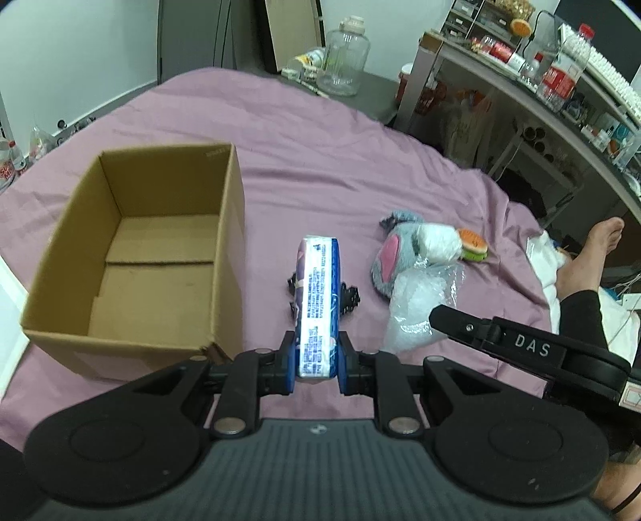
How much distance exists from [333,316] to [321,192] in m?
0.284

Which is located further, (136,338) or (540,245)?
(540,245)

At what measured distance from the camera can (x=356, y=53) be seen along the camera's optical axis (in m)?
0.602

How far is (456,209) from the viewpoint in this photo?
42.9 centimetres

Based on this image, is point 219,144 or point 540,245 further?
point 540,245

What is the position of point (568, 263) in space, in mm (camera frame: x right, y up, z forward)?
(536, 9, 468)

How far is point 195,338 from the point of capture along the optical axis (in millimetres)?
242

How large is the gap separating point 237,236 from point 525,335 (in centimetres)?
22.7

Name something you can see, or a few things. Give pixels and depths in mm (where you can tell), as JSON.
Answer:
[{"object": "glass jar", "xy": [341, 60]}, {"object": "purple sheet", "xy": [321, 168], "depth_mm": 424}, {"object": "bag", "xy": [417, 313]}]

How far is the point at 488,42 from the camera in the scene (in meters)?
0.484

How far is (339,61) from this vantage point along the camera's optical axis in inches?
24.66

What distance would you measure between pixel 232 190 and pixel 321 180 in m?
0.184

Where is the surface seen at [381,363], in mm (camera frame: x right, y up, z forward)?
(21, -32, 95)

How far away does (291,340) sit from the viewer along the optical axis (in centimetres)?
12.3

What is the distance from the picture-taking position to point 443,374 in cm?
8.2

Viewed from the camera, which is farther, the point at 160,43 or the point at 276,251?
the point at 160,43

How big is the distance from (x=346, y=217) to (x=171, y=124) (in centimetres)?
34.6

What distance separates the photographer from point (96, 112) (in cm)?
102.6
